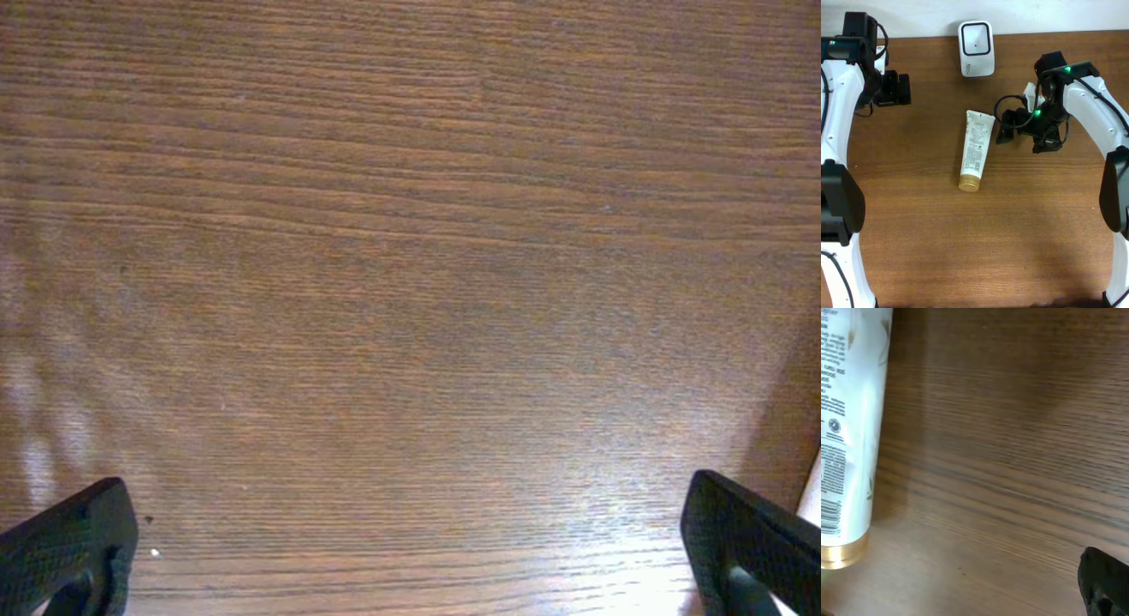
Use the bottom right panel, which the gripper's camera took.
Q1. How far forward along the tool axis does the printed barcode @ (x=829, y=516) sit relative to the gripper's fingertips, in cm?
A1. 7.2 cm

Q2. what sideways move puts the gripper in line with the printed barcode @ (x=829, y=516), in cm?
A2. 6.7 cm left

